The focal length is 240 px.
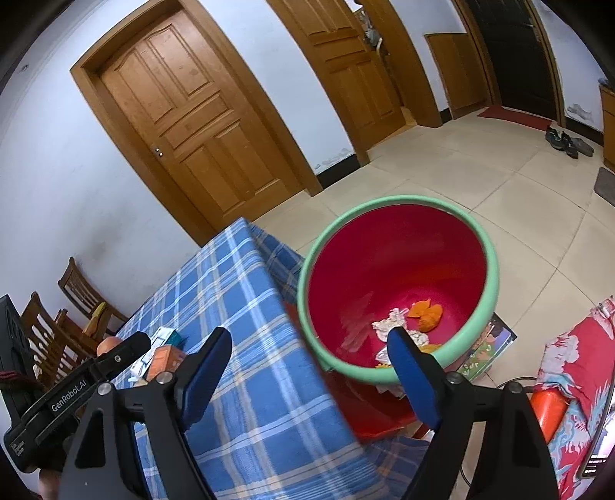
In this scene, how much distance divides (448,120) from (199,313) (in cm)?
243.9

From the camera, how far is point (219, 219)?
178.0cm

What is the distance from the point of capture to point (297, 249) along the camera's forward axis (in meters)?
1.34

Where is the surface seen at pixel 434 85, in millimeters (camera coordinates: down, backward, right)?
(-1585, -1377, 1103)

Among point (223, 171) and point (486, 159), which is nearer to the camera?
point (486, 159)

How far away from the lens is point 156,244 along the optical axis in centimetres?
146.7

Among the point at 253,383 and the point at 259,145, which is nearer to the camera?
the point at 253,383

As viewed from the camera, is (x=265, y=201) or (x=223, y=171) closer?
(x=223, y=171)

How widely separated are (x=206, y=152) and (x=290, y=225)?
0.83 m

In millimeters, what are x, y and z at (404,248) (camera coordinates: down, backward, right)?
(-32, -364, 158)

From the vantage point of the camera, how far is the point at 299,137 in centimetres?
140.3

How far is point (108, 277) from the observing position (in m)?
1.41

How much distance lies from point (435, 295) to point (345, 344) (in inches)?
8.14

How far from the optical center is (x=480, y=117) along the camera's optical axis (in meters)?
1.43

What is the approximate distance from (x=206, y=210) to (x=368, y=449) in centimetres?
185.2

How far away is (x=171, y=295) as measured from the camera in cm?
42.7

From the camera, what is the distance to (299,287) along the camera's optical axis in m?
0.31
